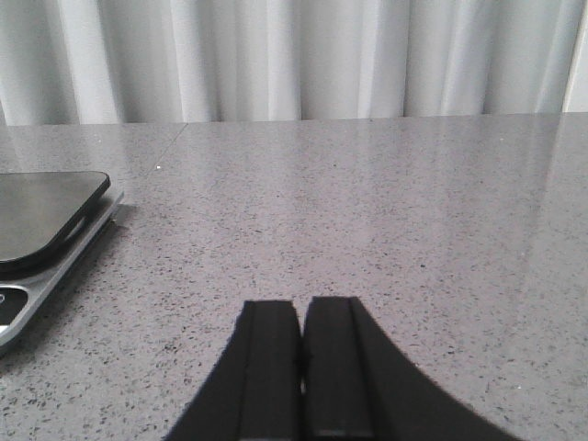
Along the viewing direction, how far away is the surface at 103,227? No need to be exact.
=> 35 centimetres
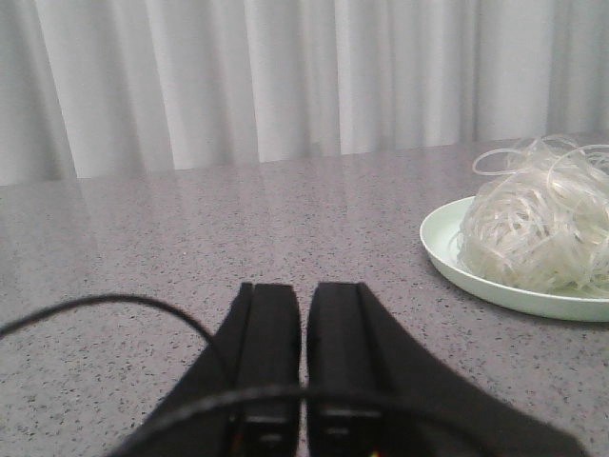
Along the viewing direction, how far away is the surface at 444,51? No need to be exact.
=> 65 centimetres
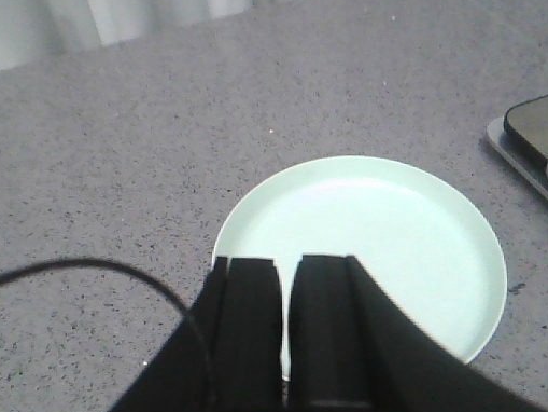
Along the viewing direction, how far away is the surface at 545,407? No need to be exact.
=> 28 centimetres
